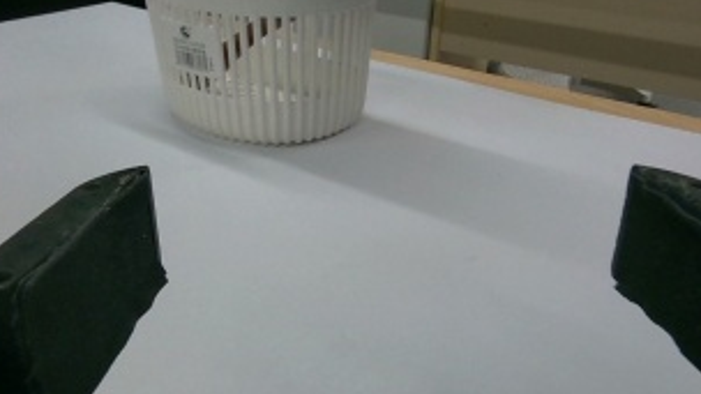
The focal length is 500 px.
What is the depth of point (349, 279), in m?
0.210
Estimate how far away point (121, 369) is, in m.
0.168
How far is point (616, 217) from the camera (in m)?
0.254
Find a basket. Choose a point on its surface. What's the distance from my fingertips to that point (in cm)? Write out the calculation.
Where the fingertips would meet: pixel (381, 183), depth ≈ 11.2 cm
Basket: pixel (264, 42), depth ≈ 27.9 cm
Forward = object depth - fingertip depth = 27.9 - 11.2 = 16.7 cm
Right of the fingertips ≈ -5.2 cm
Down from the fingertips ≈ -6.9 cm
Distance = √(forward² + right² + down²) = √(16.7² + (-5.2)² + (-6.9)²) = 18.8 cm
